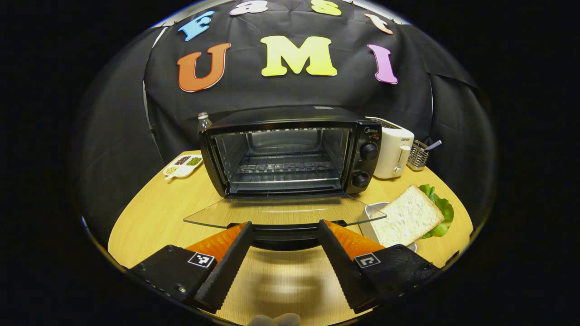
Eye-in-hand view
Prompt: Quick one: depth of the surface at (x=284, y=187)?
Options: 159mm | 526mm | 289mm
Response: 289mm

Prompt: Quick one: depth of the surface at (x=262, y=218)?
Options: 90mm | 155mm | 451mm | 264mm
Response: 264mm

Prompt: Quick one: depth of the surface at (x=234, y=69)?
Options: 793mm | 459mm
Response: 459mm

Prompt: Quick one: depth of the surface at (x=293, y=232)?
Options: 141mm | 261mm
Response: 141mm

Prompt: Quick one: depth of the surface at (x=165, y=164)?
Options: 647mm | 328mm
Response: 647mm

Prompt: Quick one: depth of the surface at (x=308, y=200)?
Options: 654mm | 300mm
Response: 300mm

